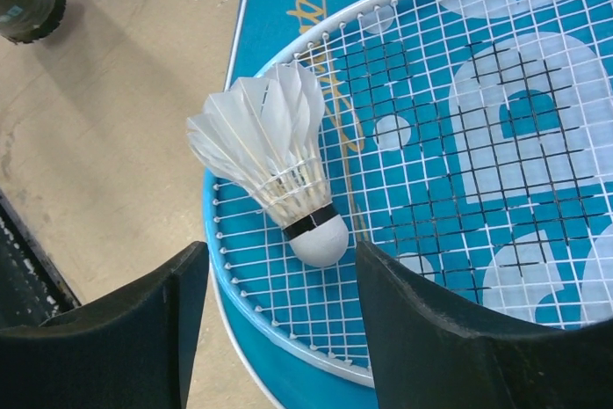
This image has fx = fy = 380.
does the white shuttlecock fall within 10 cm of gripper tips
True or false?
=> true
